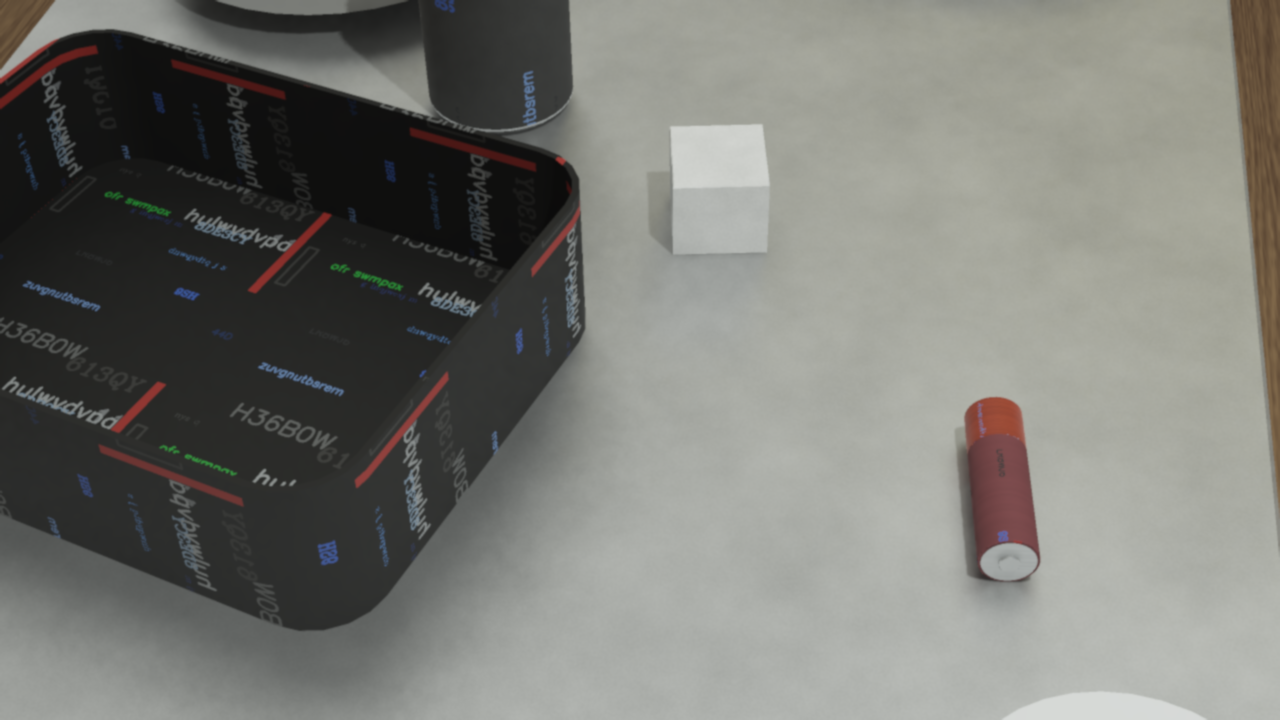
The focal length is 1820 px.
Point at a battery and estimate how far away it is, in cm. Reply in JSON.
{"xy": [1001, 490], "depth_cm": 62.4}
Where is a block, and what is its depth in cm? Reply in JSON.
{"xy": [719, 189], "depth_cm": 73.0}
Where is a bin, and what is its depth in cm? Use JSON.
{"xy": [263, 319], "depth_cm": 72.2}
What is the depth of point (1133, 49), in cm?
86.0
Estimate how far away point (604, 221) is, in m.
0.770
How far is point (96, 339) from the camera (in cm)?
71.5
